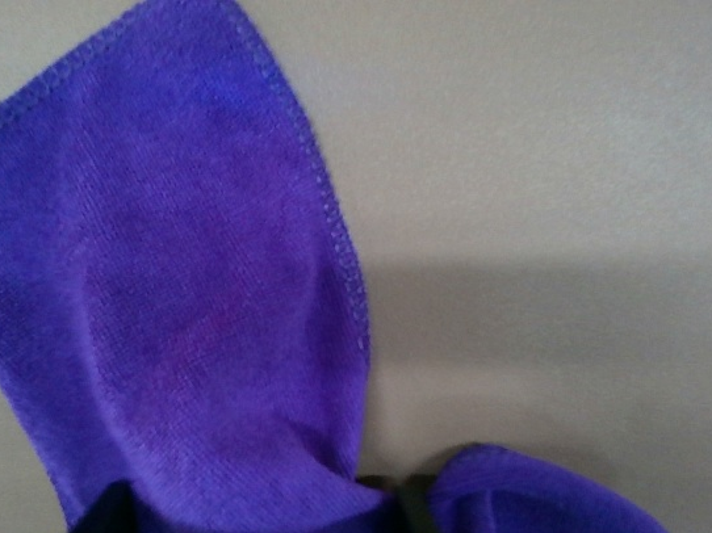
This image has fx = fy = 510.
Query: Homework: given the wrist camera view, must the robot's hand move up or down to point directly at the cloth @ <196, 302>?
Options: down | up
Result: up
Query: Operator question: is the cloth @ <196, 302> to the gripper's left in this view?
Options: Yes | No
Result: Yes
